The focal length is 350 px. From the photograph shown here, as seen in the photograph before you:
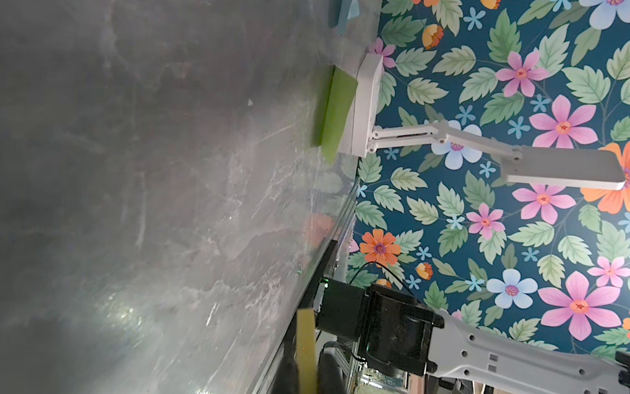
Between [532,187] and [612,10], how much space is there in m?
0.288

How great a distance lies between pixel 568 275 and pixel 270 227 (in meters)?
0.691

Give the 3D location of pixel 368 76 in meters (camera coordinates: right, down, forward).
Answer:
(0.072, -0.156, 0.478)

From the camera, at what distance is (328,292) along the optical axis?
18.15 inches

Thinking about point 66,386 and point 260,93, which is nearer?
point 66,386

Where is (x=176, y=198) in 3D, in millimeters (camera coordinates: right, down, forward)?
(-57, 0, 146)

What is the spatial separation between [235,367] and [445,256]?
0.600 meters

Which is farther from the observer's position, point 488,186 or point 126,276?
point 488,186

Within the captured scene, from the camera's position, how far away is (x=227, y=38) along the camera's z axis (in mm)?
153

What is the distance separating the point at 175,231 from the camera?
0.152m

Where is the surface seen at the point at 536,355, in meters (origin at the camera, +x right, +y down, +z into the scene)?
(0.238, 0.157, 0.391)

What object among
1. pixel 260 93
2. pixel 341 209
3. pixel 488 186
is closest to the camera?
pixel 260 93

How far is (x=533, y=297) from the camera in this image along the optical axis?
0.734 metres

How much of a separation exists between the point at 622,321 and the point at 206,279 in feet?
2.798

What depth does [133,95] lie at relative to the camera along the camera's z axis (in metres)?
0.111

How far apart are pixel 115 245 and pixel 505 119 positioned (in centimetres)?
66.8

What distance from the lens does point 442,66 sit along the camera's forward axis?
2.037ft

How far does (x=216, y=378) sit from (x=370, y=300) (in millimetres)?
254

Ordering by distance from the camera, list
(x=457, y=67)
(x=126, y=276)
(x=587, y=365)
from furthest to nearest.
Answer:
(x=457, y=67)
(x=587, y=365)
(x=126, y=276)

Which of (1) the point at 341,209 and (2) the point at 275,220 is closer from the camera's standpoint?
(2) the point at 275,220

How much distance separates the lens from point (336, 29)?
324mm

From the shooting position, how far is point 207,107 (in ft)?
0.500

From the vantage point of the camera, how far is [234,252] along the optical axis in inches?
8.39
